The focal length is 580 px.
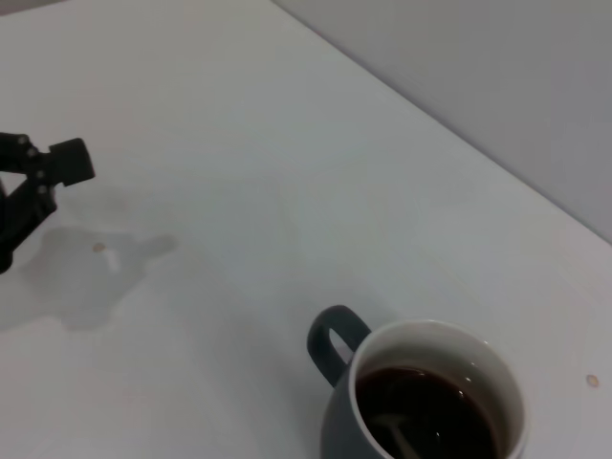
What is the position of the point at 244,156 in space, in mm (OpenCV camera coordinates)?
(-55, -60, 468)

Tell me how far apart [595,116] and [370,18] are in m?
0.23

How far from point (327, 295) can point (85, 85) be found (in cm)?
29.5

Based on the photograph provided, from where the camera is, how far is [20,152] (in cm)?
30.8

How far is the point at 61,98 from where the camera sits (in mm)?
493

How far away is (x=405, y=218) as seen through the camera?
0.44 metres

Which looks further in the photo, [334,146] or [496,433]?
[334,146]

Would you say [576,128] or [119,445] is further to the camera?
[576,128]

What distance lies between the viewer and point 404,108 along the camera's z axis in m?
0.53

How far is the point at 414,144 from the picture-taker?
1.636 ft

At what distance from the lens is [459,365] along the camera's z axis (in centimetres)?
28.0

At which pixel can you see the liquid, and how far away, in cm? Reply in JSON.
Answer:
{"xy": [396, 430], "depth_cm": 28.3}

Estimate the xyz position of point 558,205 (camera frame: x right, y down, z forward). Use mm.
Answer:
(195, -20, 462)

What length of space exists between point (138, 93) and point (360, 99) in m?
0.20

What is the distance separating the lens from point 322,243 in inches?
16.32

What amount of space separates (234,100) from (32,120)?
0.542 feet

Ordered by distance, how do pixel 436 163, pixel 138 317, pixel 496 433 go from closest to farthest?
pixel 496 433 < pixel 138 317 < pixel 436 163

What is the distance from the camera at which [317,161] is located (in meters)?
0.47
